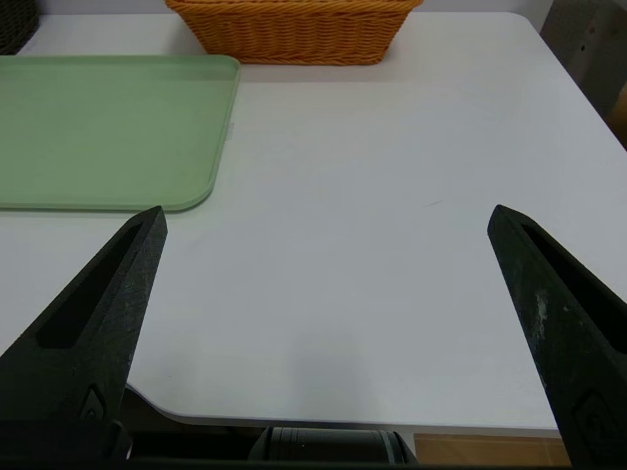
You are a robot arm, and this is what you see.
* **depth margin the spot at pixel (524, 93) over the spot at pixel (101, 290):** 415 mm
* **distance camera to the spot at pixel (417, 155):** 426 mm
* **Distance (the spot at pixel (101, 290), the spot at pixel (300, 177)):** 323 mm
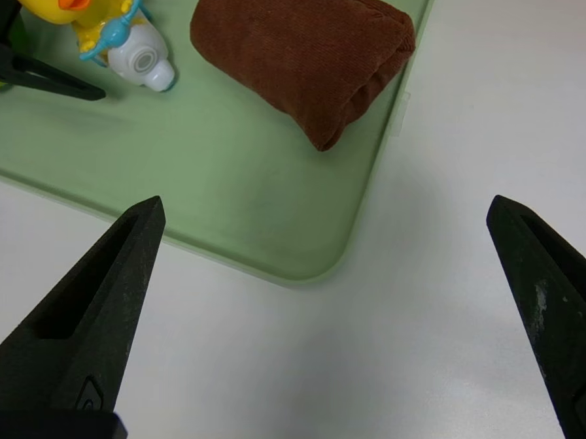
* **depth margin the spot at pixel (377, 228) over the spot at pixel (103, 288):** 179 mm
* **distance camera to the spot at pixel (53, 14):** 242 mm
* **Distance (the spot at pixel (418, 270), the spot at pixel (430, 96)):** 111 mm
